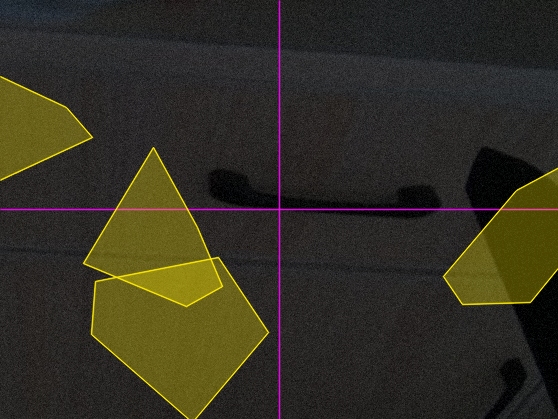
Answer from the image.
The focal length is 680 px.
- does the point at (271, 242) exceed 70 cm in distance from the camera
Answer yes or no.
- no
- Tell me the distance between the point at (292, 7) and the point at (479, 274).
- That's roughly 24.2 cm.
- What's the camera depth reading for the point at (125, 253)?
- Approximately 46.1 cm.
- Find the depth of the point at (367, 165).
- Depth: 43.0 cm.
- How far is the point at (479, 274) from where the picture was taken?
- 51.0 cm.
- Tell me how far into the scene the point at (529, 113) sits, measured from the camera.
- Approximately 41.6 cm.
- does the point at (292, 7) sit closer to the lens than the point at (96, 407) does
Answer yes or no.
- yes
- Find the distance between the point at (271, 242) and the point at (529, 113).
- I get 17.4 cm.
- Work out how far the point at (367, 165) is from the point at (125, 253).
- Just about 17.1 cm.
